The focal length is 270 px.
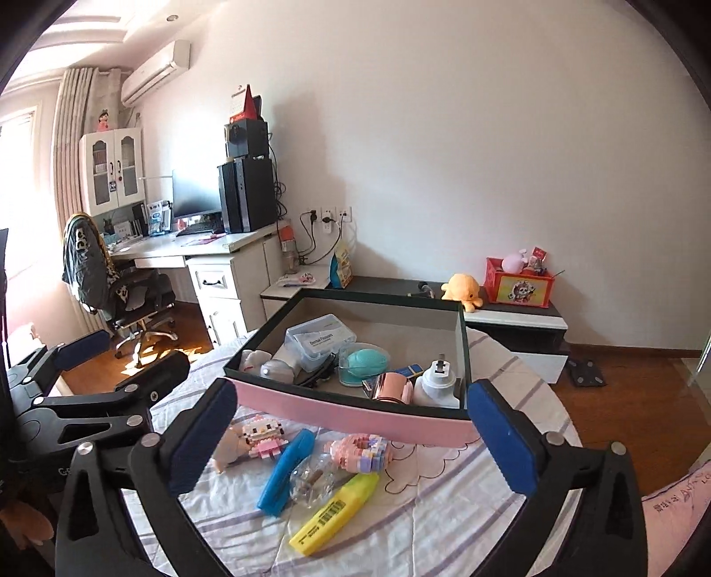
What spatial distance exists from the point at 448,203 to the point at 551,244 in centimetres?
61.3

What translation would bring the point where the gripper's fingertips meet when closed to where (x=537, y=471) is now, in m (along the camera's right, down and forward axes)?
(0.052, 0.011, -0.076)

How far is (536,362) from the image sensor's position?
1.019 metres

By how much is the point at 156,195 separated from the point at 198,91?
928 mm

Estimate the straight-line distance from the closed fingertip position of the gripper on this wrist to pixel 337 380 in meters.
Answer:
0.227

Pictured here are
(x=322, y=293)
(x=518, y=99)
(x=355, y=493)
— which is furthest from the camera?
(x=518, y=99)

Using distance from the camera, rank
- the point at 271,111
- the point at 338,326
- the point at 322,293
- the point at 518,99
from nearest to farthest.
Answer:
the point at 338,326, the point at 322,293, the point at 518,99, the point at 271,111

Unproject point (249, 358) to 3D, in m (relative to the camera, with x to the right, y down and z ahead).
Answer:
(-0.124, 0.067, 0.317)

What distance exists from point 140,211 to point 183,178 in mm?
836

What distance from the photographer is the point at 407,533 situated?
165 mm

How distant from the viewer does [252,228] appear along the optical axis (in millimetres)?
1238

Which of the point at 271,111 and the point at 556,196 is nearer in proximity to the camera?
the point at 556,196

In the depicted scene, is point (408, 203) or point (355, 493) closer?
point (355, 493)

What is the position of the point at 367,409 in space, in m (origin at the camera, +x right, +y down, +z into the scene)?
(0.017, 0.101, 0.249)

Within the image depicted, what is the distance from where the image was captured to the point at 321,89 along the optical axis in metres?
1.124

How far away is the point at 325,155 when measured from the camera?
4.217 feet

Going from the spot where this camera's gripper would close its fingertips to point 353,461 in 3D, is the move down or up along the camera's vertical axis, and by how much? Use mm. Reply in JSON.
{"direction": "down", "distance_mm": 101}

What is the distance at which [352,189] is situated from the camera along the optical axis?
4.377 ft

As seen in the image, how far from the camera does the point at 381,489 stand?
0.689 ft

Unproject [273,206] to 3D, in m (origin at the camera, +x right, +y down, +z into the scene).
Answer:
(-0.414, -0.528, 1.380)

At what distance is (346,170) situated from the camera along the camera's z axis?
1.298 m

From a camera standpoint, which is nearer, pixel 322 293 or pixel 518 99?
pixel 322 293

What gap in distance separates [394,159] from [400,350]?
3.734 feet

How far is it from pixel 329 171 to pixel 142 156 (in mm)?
1797

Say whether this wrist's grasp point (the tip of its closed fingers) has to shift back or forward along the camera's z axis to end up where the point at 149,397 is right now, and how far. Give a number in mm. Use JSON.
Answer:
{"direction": "back", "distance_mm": 34}

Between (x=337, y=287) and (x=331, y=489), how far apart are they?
120.4cm

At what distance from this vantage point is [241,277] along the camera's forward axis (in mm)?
1149
